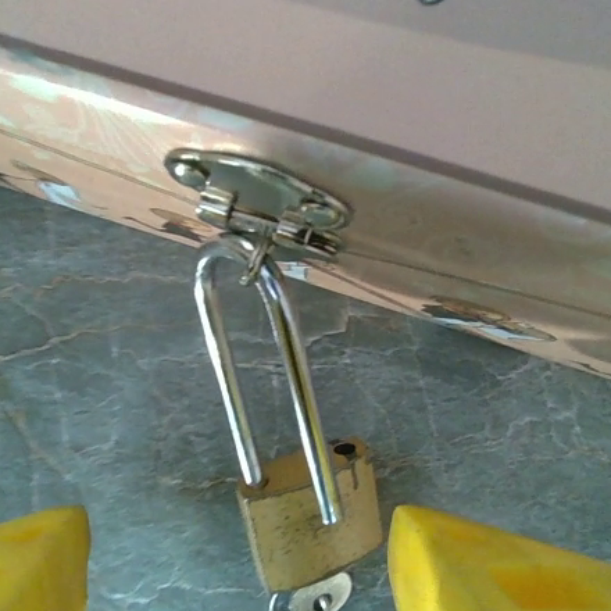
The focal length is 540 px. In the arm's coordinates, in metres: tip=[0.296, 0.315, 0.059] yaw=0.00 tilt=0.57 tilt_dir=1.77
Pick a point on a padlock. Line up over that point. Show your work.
Padlock: at (283, 513)
Spot straight below the gripper: (252, 507)
Offset right in the image ≈ 0.006 m
Offset up in the image ≈ -0.001 m
Image right, in the arm's axes = (cos(yaw), sin(yaw)) = (cos(0.00), sin(0.00)) = (1.000, 0.000)
Image up, in the arm's axes = (-sin(yaw), cos(yaw)) = (0.000, 1.000)
Move = offset right × image right + offset up × image up = 0.006 × (1.000, 0.000) + (-0.001) × (0.000, 1.000) = (0.006, -0.001) m
Target = tip + move = (0.296, 0.315) + (0.006, -0.001) = (0.302, 0.314) m
Distance to move = √(0.006² + (-0.001)²) = 0.006 m
Lined up before the move (within 0.02 m)? 0.006 < 0.02, so yes
